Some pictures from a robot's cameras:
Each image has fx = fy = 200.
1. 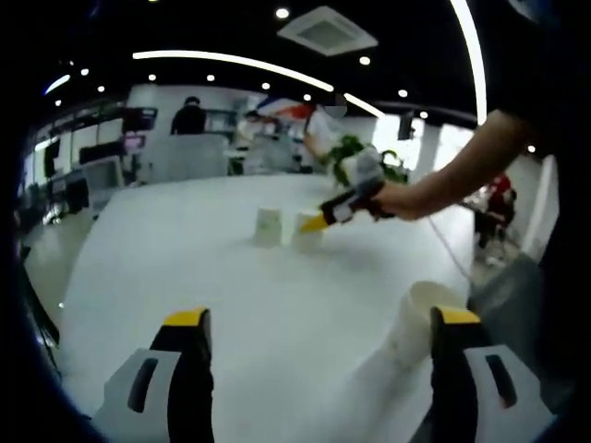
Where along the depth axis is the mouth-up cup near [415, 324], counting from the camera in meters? 0.153 m.
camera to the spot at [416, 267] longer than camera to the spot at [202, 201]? No.
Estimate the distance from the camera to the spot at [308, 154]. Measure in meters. 1.603 m.
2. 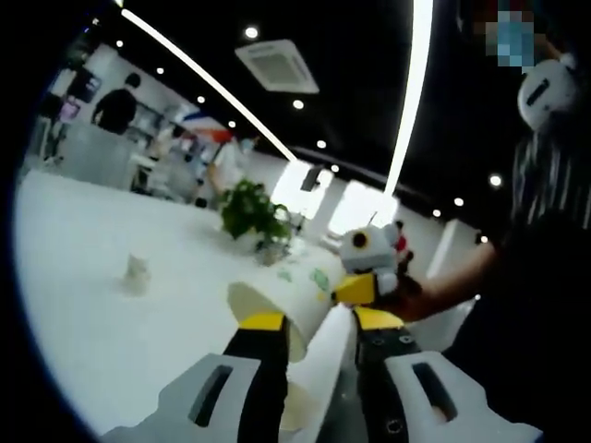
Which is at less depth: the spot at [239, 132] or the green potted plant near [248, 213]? The green potted plant near [248, 213].
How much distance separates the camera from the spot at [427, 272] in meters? 4.607 m.
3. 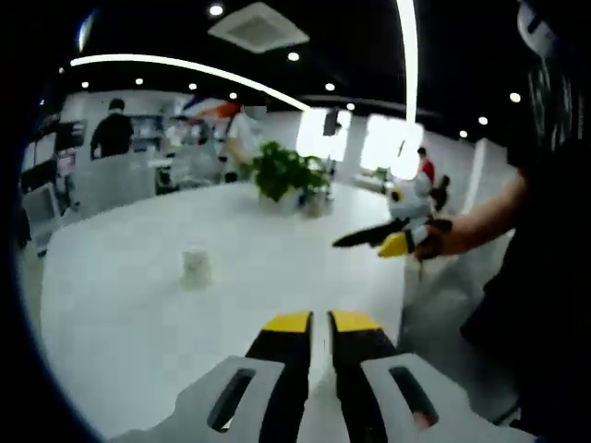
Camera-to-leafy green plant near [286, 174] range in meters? 0.785 m.
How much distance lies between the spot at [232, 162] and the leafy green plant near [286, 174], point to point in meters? 0.921 m.
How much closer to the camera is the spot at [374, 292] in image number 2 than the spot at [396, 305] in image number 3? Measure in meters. 0.237 m.
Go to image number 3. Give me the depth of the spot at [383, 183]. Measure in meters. 3.115 m.
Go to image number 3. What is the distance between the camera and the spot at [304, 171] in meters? 0.819 m.
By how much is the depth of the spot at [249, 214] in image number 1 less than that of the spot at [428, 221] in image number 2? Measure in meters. 4.253 m.
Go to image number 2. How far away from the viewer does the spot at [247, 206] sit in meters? 0.743 m.
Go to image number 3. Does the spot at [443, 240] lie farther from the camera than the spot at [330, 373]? Yes.
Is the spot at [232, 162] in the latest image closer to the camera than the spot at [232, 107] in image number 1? Yes.
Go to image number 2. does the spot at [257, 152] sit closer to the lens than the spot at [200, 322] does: No.
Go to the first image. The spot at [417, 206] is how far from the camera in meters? 0.323 m.
